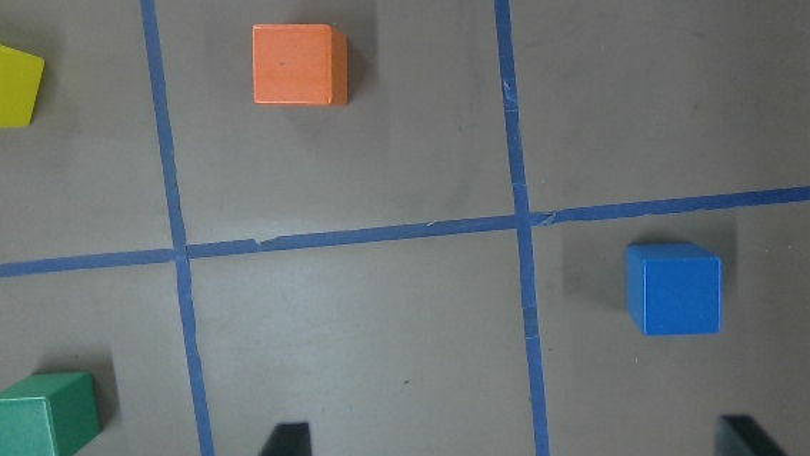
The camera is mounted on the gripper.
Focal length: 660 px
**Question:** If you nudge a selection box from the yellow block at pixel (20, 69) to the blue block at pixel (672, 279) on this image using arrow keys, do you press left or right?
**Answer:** right

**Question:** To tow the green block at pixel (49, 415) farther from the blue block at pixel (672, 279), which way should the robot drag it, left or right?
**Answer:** left

